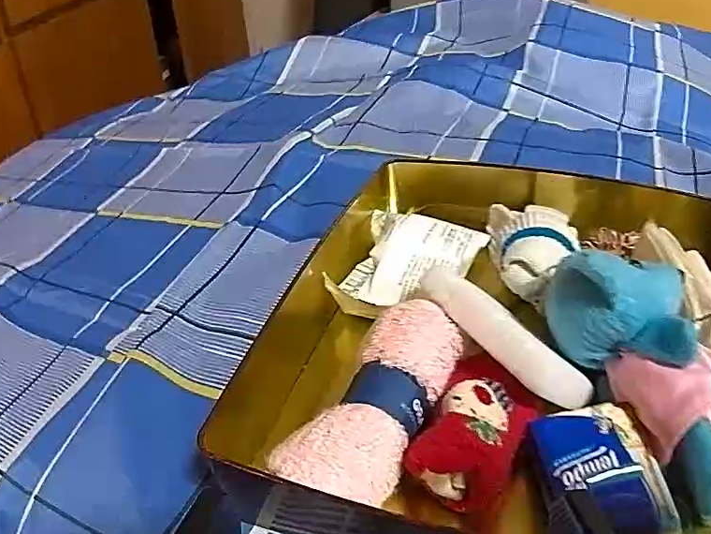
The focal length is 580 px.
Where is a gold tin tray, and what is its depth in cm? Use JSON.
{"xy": [299, 365], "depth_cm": 32.7}
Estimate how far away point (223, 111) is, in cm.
67.6
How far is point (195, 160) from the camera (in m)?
0.558
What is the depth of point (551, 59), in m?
0.642
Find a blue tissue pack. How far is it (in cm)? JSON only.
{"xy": [590, 450], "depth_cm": 24.1}
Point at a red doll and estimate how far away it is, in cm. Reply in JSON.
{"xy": [460, 458], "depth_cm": 23.3}
